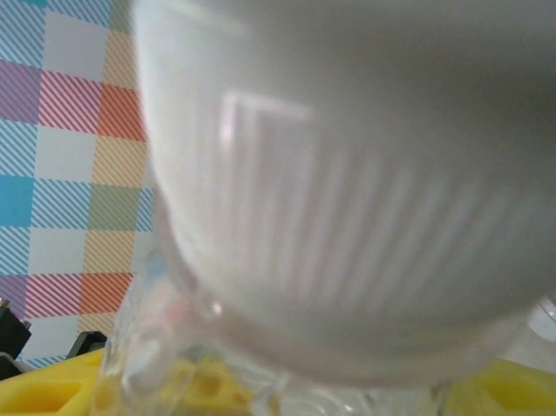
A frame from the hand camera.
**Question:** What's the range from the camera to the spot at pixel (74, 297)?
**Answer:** 69 centimetres.

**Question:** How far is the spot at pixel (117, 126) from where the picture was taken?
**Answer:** 65 centimetres.

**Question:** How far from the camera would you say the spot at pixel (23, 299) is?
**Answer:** 64 centimetres.

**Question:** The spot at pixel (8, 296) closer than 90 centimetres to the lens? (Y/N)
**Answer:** Y.

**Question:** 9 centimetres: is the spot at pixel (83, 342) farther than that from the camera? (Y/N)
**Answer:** Y.

